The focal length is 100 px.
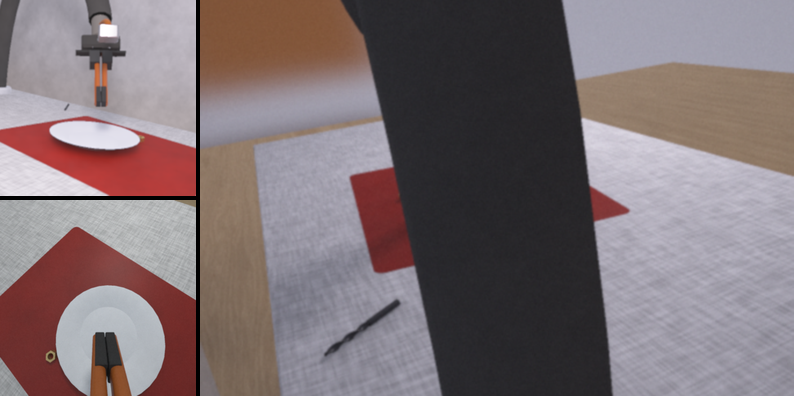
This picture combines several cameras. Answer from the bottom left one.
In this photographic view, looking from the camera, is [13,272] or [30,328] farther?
[13,272]

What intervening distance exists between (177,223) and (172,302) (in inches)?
7.61

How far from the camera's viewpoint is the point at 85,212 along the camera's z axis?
0.270 m

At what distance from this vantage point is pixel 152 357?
0.158m

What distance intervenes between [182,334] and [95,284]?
18.0 centimetres

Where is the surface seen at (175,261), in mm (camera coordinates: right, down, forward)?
(163, -77, 213)

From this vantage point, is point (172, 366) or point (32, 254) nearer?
point (172, 366)

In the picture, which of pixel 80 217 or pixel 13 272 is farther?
pixel 80 217

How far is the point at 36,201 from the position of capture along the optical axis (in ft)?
0.975

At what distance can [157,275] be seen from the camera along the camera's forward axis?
208 millimetres

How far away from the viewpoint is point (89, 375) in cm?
16.0

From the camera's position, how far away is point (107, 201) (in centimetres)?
27.6

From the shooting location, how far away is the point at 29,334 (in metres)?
0.195

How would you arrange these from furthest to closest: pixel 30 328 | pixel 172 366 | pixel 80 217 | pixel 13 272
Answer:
pixel 80 217 > pixel 13 272 > pixel 30 328 > pixel 172 366

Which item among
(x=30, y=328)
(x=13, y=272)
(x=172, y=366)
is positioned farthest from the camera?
(x=13, y=272)

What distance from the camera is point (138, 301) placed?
18.1cm

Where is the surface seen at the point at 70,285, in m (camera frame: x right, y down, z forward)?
(-0.058, -0.027, 0.216)

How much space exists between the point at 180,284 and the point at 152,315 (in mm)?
93

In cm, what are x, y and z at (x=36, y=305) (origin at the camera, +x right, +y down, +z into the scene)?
(-12.7, 1.5, 21.0)

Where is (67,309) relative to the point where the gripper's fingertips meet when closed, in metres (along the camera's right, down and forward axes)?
(-0.062, -0.027, 0.073)

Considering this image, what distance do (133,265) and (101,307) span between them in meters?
0.114

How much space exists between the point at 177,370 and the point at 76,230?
0.350 meters

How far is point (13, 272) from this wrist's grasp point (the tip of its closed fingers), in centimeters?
26.1

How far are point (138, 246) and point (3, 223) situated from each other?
0.367 metres

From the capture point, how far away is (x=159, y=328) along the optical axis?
16.5 cm

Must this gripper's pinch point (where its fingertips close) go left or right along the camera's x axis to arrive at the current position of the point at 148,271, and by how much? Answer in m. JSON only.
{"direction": "right", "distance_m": 0.097}

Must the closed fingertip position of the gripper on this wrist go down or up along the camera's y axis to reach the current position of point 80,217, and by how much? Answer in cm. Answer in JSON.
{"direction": "up", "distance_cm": 25.7}
